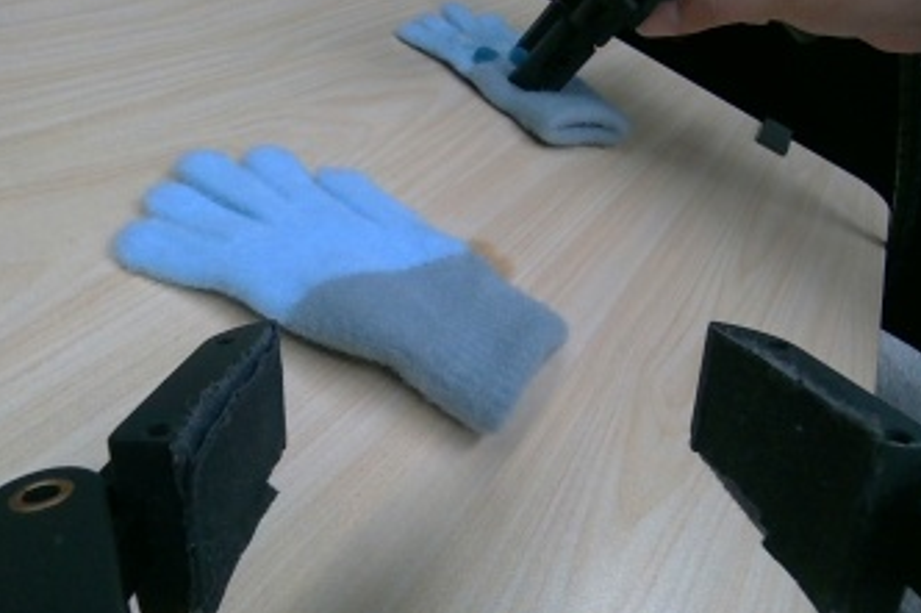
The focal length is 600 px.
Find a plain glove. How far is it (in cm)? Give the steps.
Position in the image: (337, 284)
Opposite edges: (162, 184), (547, 362)
Span in pixels = sqrt((547 - 162)**2 + (362 - 184)**2) = 424 px
Physical span ~ 13.0 cm
Distance from the camera = focal length * physical span / span in pixels = 600 * 13.0 / 424 = 18.4 cm
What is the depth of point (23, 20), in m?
0.232
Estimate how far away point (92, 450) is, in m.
0.133
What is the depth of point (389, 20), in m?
0.338
